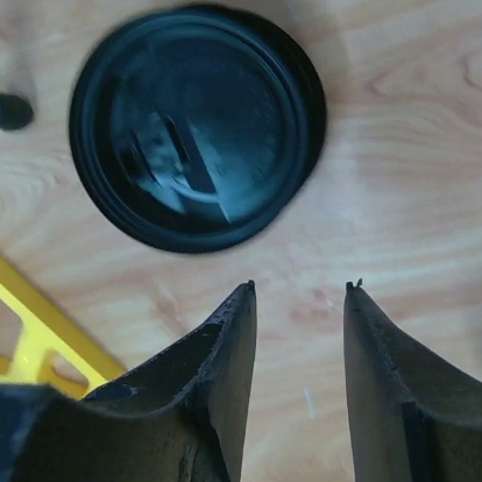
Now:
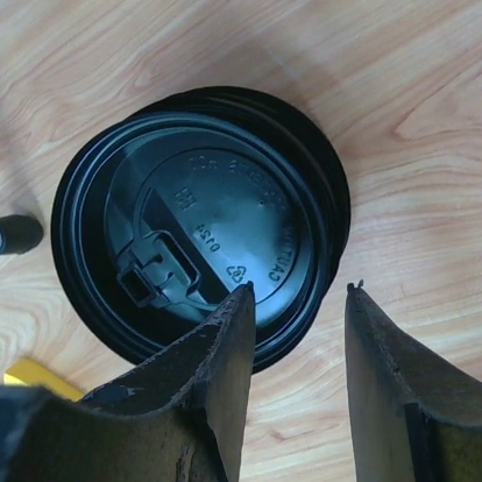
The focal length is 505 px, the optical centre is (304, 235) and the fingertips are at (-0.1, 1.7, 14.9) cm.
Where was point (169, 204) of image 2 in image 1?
[178, 97]
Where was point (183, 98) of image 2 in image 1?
[211, 10]
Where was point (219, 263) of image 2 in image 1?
[210, 156]
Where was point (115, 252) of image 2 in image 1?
[118, 129]
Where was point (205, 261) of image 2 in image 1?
[198, 152]
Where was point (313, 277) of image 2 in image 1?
[282, 188]
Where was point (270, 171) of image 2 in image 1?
[273, 89]
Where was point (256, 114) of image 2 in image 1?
[276, 36]
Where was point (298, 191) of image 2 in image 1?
[293, 111]
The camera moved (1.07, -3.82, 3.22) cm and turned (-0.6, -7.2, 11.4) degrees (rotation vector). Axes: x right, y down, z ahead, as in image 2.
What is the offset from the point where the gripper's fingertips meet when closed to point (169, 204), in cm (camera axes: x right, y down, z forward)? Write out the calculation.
In image 1: (178, 97)
Lens distortion: small
Corrected for the turn = (178, 97) rotated by (0.6, 7.2, -11.4) degrees = (219, 116)
Shift in y = 116 − 204 = -88 px
Pixels from centre = 116 − 235 = -119 px
Depth = (focal length × move down − pixels from centre × move ahead) ÷ shift = (505 × (-3.82) − (-119) × 3.22) ÷ (-88) = (-1929.1 − (-383.18)) ÷ (-88) = -1545.92 ÷ (-88) = 17.6 cm
Right of the camera = (x − centre x) × depth ÷ focal length = (169 − 304) × 17.6 ÷ 505 = -4.7 cm
Down from the camera = (y − centre y) × depth ÷ focal length = (204 − 235) × 17.6 ÷ 505 = -1.1 cm
From the fingertips = (right, down, depth) − fingertips = (-4.7, -1.1, 17.6) − (-0.1, 1.7, 14.9) = (-4.6, -2.8, 2.7) cm
Between the fingers? no
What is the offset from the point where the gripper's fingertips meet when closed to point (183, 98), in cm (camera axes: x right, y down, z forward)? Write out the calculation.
In image 1: (211, 10)
Lens distortion: small
Corrected for the turn = (211, 10) rotated by (0.6, 7.2, -11.4) degrees = (233, 25)
Shift in y = 25 − 98 = -73 px
Pixels from centre = 25 − 235 = -210 px
Depth = (focal length × move down − pixels from centre × move ahead) ÷ shift = (505 × (-3.82) − (-210) × 3.22) ÷ (-73) = (-1929.1 − (-676.2)) ÷ (-73) = -1252.9 ÷ (-73) = 17.2 cm
Right of the camera = (x − centre x) × depth ÷ focal length = (183 − 304) × 17.2 ÷ 505 = -4.1 cm
Down from the camera = (y − centre y) × depth ÷ focal length = (98 − 235) × 17.2 ÷ 505 = -4.7 cm
From the fingertips = (right, down, depth) − fingertips = (-4.1, -4.7, 17.2) − (-0.1, 1.7, 14.9) = (-4.0, -6.4, 2.3) cm
Between the fingers? no
